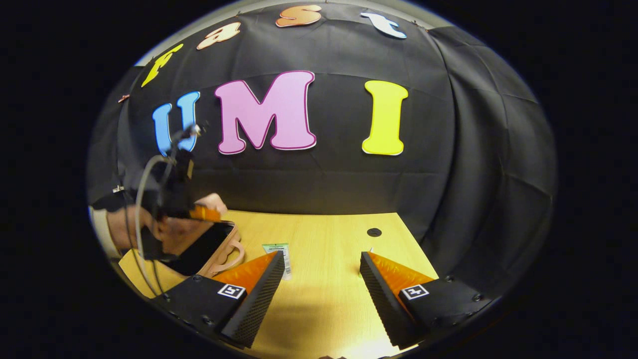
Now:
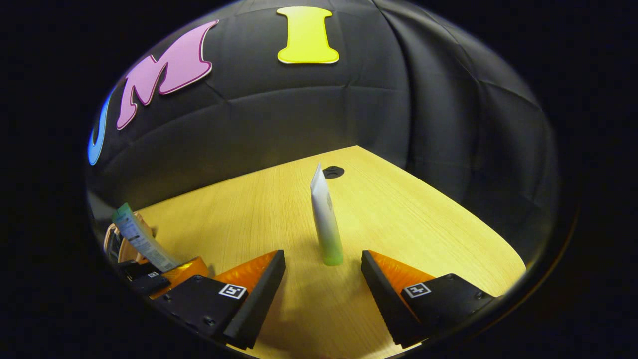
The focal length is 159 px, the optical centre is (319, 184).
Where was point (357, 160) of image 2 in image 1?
[392, 227]
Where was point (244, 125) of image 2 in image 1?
[329, 188]
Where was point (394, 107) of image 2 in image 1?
[431, 188]
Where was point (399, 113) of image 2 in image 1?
[434, 192]
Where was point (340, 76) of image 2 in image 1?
[399, 165]
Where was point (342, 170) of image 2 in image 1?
[380, 233]
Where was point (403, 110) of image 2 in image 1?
[438, 190]
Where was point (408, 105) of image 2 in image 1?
[443, 186]
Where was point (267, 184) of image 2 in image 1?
[333, 228]
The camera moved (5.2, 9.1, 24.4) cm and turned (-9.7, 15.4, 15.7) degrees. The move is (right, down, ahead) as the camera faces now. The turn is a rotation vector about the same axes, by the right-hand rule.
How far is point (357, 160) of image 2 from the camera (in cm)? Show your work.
Same point in image 1: (392, 227)
Lens distortion: too large to triangulate
Estimated depth ~ 39.2 cm
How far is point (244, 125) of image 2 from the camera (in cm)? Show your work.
Same point in image 1: (329, 188)
Lens distortion: too large to triangulate
Estimated depth ~ 33.2 cm
